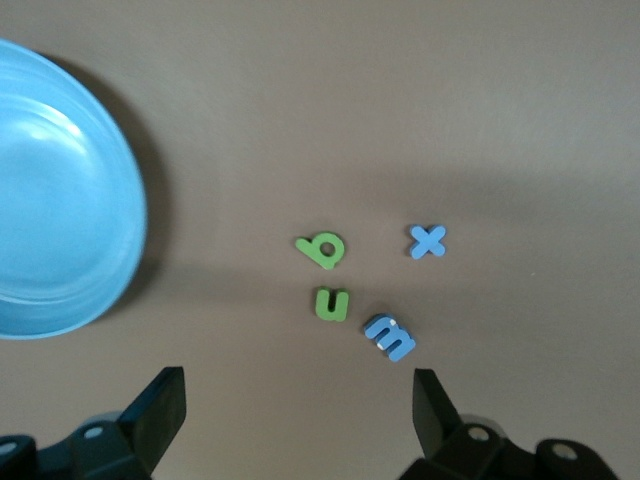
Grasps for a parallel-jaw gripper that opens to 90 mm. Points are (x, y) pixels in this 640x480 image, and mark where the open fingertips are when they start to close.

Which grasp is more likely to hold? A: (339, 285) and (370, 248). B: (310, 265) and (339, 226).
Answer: B

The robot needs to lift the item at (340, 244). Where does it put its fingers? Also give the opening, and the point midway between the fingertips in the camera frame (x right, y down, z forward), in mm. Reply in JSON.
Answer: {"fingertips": [[302, 267], [341, 219]], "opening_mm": 46, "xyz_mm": [-1, 0, 281]}

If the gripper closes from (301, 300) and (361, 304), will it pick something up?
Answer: Yes

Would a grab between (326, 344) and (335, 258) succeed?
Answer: No

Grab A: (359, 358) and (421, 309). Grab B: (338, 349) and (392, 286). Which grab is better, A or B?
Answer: A

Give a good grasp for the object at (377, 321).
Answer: [[367, 352], [411, 314]]

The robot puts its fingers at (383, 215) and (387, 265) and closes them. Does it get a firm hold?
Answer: No

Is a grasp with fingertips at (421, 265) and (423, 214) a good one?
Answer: Yes

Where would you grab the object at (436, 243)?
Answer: [[392, 240], [456, 239]]

